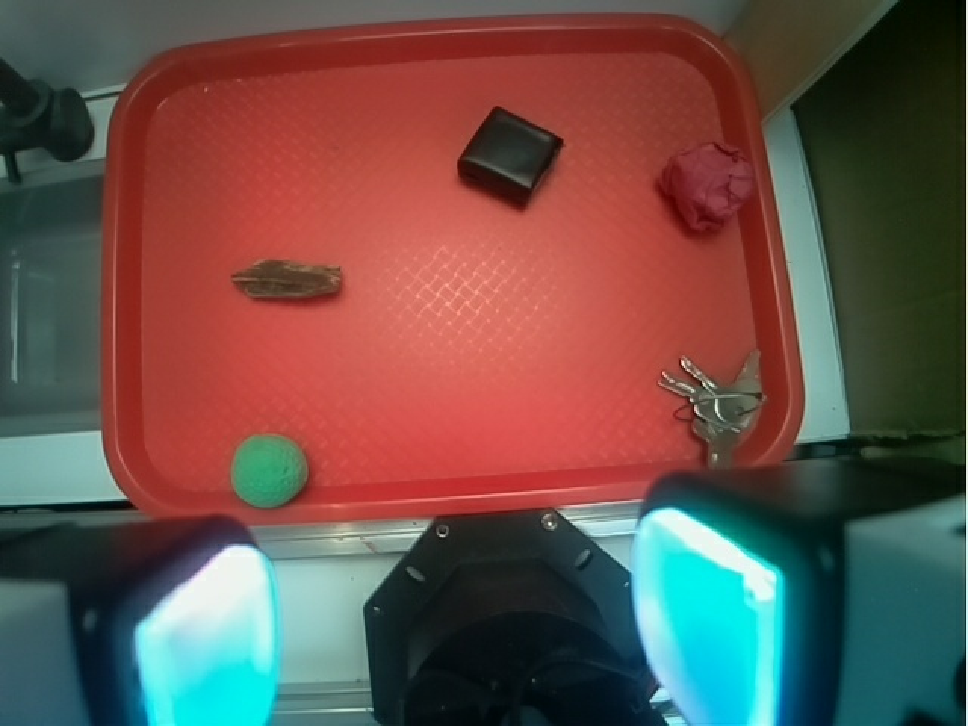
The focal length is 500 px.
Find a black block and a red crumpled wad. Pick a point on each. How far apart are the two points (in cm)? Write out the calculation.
Black block: at (508, 153), depth ≈ 29.1 cm
Red crumpled wad: at (705, 185), depth ≈ 28.4 cm
Offset across the image ≈ 11.6 cm
Depth offset = 29.1 - 28.4 = 0.7 cm
Total distance = √(offset across the image² + depth offset²) = √(11.6² + 0.7²) = 11.6 cm
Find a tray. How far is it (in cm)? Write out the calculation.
Location: (439, 40)
Opposite edges: (103, 293), (780, 241)
Apparent size = √((780 - 103)² + (293 - 241)²) = 679 px
Actual size ≈ 40.9 cm
Depth = focal length · actual size / apparent size = 500 · 40.9 / 679 = 30.1 cm
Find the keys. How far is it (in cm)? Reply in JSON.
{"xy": [716, 398], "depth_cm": 29.1}
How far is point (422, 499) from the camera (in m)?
0.28
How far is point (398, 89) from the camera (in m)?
0.31
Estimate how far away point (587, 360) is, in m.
0.30
